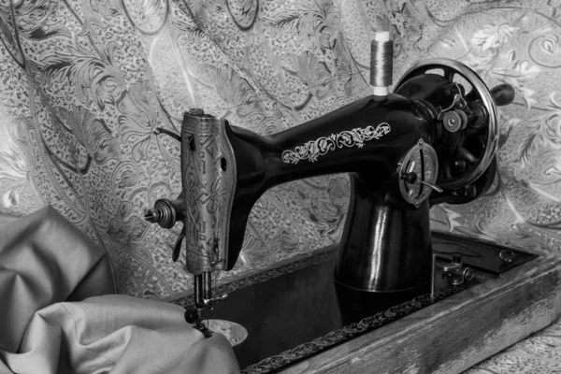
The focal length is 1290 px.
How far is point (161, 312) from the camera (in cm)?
111.4
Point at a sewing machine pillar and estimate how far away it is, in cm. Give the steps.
Pixel: (383, 242)
Opposite edges: (357, 175), (395, 291)
Apparent span = sqrt((395 - 357)^2 + (291 - 175)^2) = 122 px
True span ≈ 12.0 cm
Distance from the camera = focal length * true span / apparent span = 1290 * 12.0 / 122 = 126.9 cm
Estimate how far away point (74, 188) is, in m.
1.326
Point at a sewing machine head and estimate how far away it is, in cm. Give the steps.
Pixel: (362, 146)
Opposite edges: (149, 219), (496, 135)
Apparent span = sqrt((496 - 149)^2 + (219 - 135)^2) = 357 px
True span ≈ 34.1 cm
Distance from the camera = focal length * true span / apparent span = 1290 * 34.1 / 357 = 123.2 cm
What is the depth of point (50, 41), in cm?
129.7
